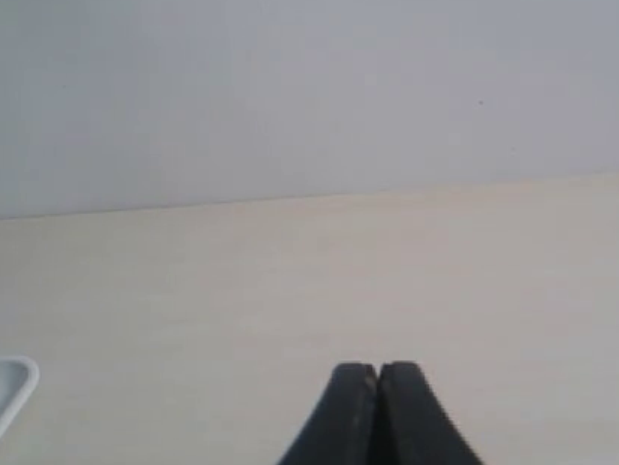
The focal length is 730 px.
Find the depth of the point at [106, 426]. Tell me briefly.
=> The estimated depth of the point at [106, 426] from the camera is 442 mm.
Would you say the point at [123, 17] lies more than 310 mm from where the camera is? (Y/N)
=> Y.
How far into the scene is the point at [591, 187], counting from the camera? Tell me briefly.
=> In camera coordinates, the point at [591, 187] has a depth of 642 mm.
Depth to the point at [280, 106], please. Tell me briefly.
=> In camera coordinates, the point at [280, 106] has a depth of 645 mm.
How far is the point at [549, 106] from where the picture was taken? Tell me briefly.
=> Along the camera's viewing axis, the point at [549, 106] is 624 mm out.
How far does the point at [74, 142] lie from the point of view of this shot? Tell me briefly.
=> In this image, the depth of the point at [74, 142] is roughly 679 mm.
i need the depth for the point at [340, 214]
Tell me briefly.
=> Measured from the camera, the point at [340, 214] is 654 mm away.
